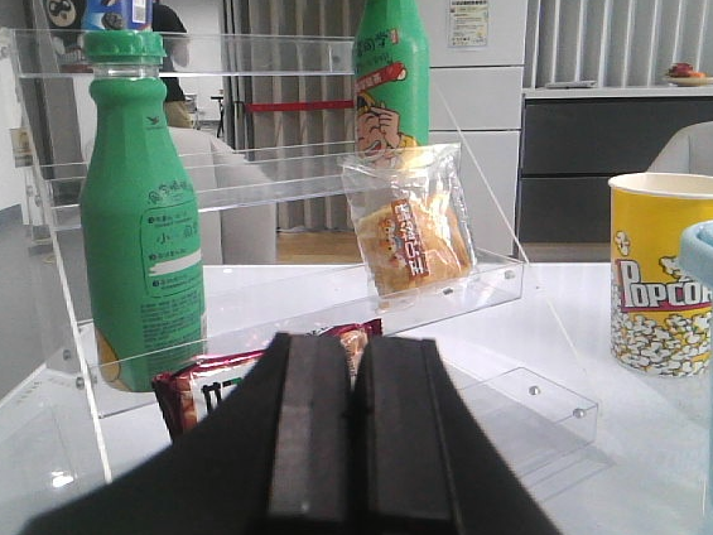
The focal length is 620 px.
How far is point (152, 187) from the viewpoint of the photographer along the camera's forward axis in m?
0.34

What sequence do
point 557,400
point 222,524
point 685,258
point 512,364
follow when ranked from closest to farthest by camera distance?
point 222,524 < point 685,258 < point 557,400 < point 512,364

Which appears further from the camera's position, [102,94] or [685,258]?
[685,258]

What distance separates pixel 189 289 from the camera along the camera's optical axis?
370 mm

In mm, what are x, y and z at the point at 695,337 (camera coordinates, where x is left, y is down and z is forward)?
(-308, 63, 570)

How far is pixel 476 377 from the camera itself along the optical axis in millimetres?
598

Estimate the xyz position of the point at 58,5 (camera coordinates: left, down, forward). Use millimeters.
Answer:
(211, -186, 434)

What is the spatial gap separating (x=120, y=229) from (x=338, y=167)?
0.19 meters

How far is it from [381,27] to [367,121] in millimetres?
76

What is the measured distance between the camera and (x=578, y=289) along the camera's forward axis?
824 millimetres

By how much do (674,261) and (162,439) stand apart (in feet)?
1.51

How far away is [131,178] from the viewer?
13.36 inches

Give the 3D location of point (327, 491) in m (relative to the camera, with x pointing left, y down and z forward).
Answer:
(0.003, 0.027, 0.076)

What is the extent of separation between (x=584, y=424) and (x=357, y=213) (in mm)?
243

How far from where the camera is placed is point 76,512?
6.6 cm

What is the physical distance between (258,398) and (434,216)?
41.2 centimetres

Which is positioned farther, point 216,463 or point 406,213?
point 406,213

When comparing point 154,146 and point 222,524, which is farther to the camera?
point 154,146

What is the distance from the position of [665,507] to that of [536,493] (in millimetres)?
82

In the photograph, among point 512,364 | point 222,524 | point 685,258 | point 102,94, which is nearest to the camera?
point 222,524

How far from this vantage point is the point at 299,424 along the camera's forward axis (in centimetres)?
8.8

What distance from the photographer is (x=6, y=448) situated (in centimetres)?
49.8

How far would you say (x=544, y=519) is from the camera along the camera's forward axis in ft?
0.24
